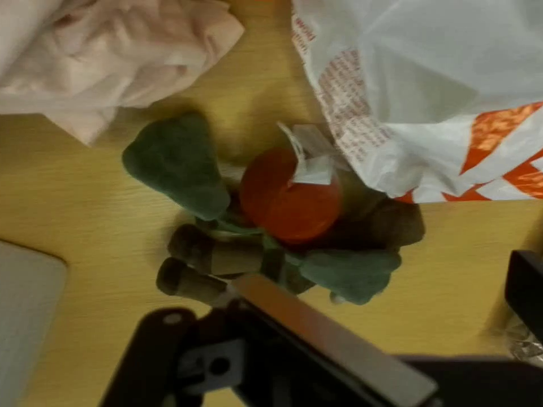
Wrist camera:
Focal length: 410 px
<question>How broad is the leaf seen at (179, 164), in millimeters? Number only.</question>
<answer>52</answer>
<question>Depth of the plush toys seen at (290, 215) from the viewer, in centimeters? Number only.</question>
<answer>28.5</answer>
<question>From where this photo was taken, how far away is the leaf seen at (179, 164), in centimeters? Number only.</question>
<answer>28.0</answer>
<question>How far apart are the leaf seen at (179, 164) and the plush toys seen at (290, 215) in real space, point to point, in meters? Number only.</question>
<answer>0.082</answer>
